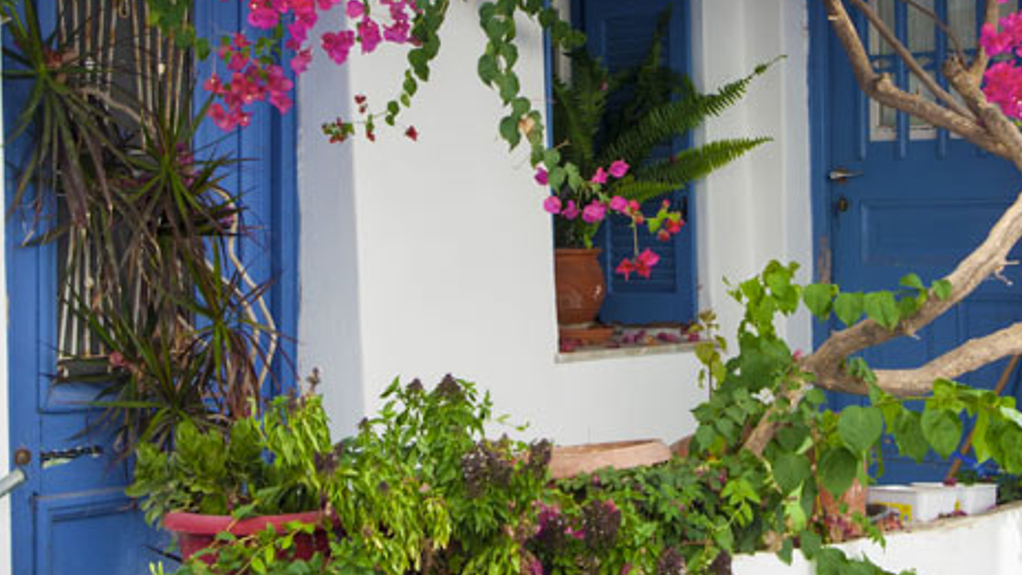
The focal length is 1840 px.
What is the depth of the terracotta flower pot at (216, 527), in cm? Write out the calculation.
Opposite edges: (167, 532), (327, 531)
Real span ≈ 33.1 cm
Span in the image = √((327 − 167)² + (532 − 531)²) = 160 px
Distance = focal length × real span ÷ span in the image = 1840 × 33.1 ÷ 160 = 380.6 cm
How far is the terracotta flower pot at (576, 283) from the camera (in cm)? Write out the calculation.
Opposite edges: (577, 247), (581, 328)
Real span ≈ 28.3 cm
Span in the image = √((581 − 577)² + (328 − 247)²) = 81 px
Distance = focal length × real span ÷ span in the image = 1840 × 28.3 ÷ 81 = 642.9 cm
